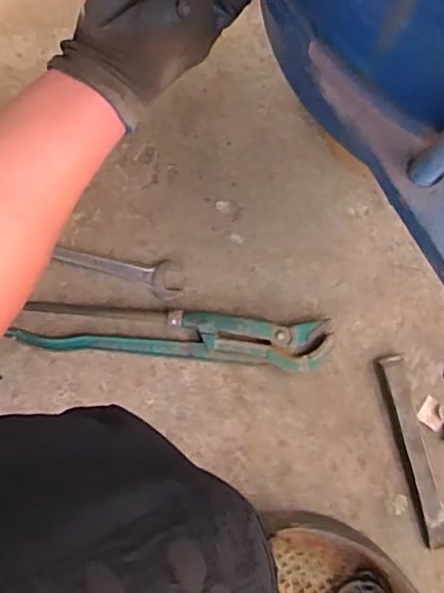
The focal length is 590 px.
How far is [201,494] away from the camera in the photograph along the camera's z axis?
294mm

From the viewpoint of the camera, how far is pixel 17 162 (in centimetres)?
37.8

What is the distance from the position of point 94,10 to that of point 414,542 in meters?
0.616

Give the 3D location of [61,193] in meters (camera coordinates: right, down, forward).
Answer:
(-0.107, -0.069, 0.390)

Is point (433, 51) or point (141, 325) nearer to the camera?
point (433, 51)

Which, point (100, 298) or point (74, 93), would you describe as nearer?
point (74, 93)

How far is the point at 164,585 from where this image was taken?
260 millimetres

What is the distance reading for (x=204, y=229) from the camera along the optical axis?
0.715 meters

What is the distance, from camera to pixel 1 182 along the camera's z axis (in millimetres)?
370

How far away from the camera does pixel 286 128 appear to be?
29.09 inches

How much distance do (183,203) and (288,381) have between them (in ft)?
0.808

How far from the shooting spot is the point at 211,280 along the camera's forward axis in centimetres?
70.9

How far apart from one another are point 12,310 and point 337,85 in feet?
0.796

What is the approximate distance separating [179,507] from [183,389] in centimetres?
41.4

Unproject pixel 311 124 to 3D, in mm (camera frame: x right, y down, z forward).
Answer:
(113, -218, 738)

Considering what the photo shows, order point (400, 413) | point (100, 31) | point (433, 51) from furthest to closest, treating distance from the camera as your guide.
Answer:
1. point (400, 413)
2. point (100, 31)
3. point (433, 51)

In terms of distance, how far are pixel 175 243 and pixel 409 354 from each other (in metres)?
0.303

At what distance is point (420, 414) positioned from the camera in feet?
2.266

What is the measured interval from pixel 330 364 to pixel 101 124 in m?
0.405

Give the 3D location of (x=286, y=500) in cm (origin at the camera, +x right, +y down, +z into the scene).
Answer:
(7.1, 22.5, 68.2)

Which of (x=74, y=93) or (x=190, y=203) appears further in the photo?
(x=190, y=203)

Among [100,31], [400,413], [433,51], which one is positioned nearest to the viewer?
[433,51]

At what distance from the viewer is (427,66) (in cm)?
27.7
